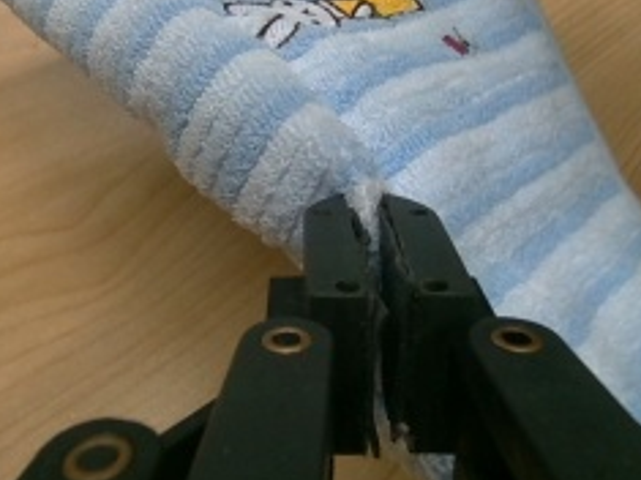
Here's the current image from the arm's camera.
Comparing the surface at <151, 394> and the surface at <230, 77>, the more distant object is the surface at <151, 394>.
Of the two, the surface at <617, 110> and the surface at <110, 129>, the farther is the surface at <617, 110>.
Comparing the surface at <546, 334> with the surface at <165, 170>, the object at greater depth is the surface at <165, 170>.
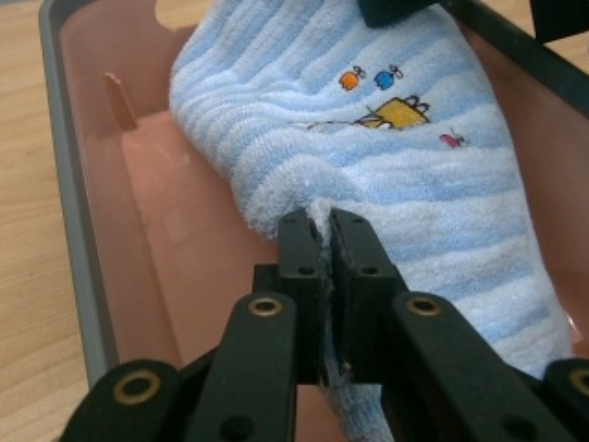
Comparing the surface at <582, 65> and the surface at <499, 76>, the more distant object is the surface at <582, 65>.
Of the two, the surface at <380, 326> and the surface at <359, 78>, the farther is the surface at <359, 78>.
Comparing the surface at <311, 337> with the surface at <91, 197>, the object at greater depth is the surface at <91, 197>.
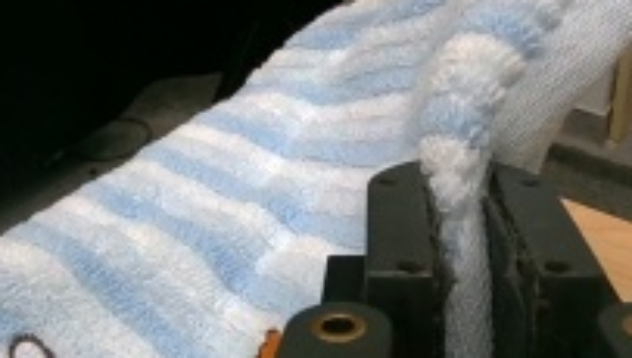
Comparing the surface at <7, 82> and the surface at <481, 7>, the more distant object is the surface at <7, 82>.
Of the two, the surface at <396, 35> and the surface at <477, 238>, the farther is the surface at <396, 35>.
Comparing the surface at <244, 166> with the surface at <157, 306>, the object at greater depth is the surface at <244, 166>.
